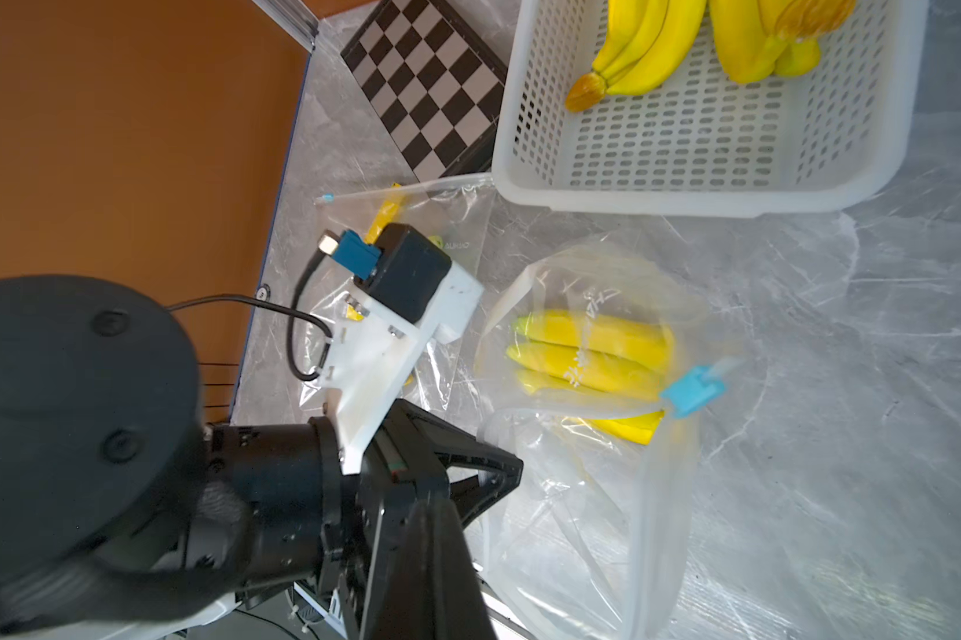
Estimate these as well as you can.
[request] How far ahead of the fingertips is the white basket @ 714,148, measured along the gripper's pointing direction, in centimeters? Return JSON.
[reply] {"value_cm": 32.8}
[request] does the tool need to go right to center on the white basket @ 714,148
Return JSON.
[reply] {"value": true}
